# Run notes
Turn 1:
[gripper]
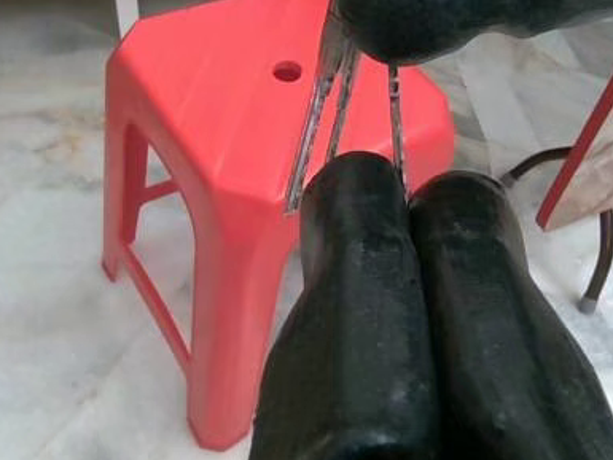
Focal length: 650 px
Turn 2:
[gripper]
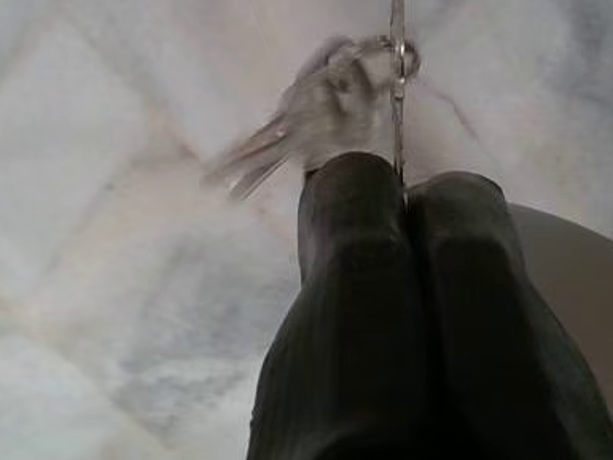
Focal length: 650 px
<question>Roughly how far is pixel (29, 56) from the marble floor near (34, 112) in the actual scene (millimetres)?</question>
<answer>Around 55 mm, point to point.</answer>
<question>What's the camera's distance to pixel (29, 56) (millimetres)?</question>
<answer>649 mm, roughly.</answer>
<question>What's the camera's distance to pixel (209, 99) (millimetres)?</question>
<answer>About 632 mm from the camera.</answer>
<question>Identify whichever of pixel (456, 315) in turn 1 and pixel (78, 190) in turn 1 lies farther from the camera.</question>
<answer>Pixel (78, 190) in turn 1 is further away.</answer>
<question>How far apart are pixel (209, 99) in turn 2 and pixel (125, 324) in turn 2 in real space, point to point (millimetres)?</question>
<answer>Close to 250 mm.</answer>
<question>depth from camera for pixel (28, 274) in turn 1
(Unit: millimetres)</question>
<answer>Maybe 901 mm.</answer>
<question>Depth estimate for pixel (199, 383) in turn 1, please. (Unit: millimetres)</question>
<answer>Around 734 mm.</answer>
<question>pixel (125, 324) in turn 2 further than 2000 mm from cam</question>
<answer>no</answer>
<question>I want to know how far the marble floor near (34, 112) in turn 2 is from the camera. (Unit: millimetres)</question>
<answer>I'd estimate 661 mm.</answer>
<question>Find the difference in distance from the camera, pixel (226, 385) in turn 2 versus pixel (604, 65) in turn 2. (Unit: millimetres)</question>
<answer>Approximately 124 mm.</answer>
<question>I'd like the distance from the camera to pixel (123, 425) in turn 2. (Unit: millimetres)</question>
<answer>726 mm from the camera.</answer>
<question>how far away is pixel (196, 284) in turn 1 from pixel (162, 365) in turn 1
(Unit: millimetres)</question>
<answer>I'd say 278 mm.</answer>
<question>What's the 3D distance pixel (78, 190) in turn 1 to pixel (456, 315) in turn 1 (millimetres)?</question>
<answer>984 mm</answer>
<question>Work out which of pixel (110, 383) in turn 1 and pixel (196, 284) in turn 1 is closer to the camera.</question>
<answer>Pixel (196, 284) in turn 1 is closer.</answer>
